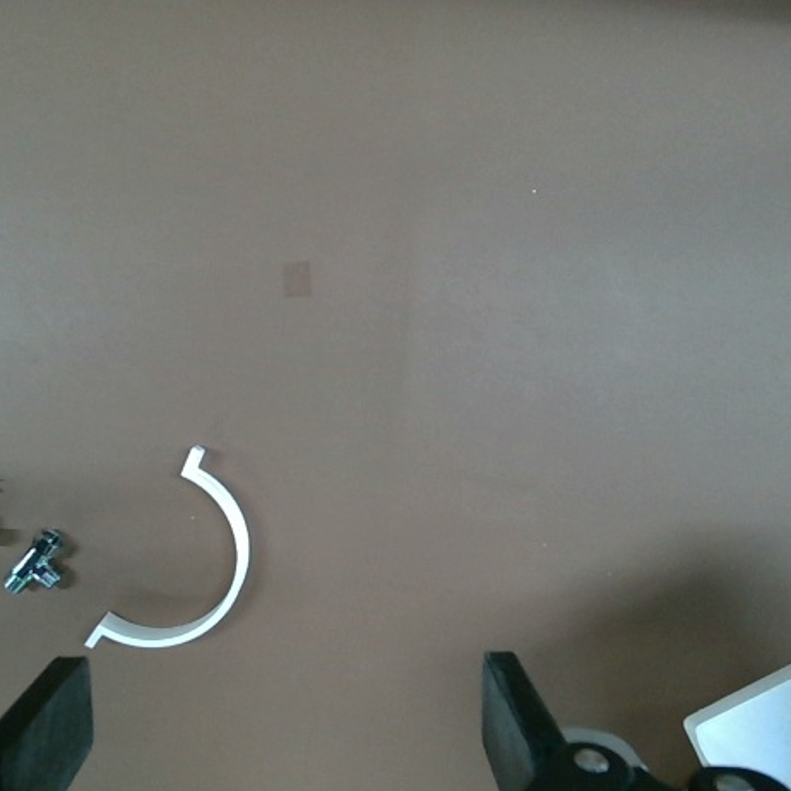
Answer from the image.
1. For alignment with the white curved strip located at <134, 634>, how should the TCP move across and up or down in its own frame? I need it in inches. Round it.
left by 6 in, down by 6 in
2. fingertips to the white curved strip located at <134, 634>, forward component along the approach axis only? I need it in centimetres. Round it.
~39 cm
